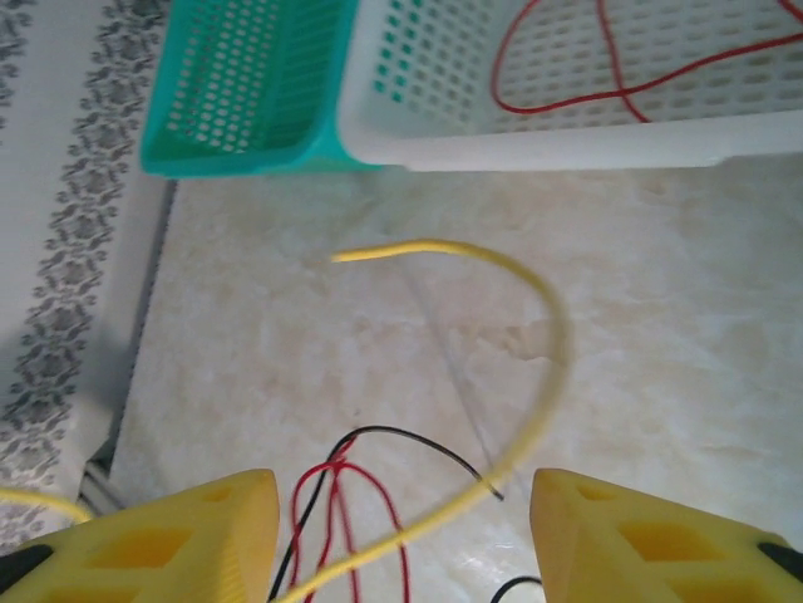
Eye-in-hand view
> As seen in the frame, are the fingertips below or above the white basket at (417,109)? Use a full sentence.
The fingertips appear below the white basket at (417,109) in the frame.
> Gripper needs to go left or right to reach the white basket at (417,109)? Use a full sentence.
For alignment with the white basket at (417,109), the direction of travel is right.
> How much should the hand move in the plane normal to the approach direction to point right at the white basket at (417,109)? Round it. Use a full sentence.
To line the gripper up with the white basket at (417,109) in its own frame, it should move 1 centimeter to the right and 5 centimeters up.
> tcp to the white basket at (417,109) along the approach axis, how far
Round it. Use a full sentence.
The gripper's remaining advance to be level with the white basket at (417,109) is 27 centimeters.
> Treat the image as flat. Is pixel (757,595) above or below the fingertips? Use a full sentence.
In the image, pixel (757,595) is below the fingertips.
